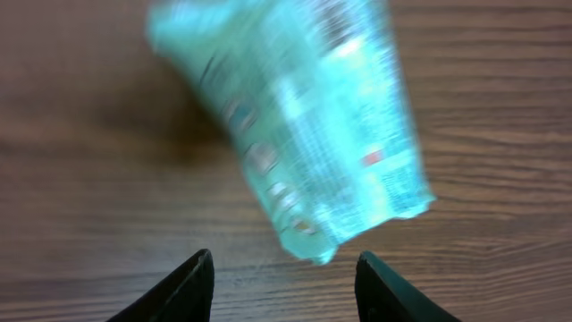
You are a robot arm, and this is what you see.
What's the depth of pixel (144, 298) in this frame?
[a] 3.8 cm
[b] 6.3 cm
b
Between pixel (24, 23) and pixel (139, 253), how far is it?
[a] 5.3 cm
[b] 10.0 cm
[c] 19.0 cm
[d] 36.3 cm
b
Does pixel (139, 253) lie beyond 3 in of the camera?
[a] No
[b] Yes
b
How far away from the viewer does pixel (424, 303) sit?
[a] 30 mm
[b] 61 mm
b
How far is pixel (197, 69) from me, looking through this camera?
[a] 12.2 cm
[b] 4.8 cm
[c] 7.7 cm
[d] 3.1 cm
a
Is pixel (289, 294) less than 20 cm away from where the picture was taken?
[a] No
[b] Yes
b
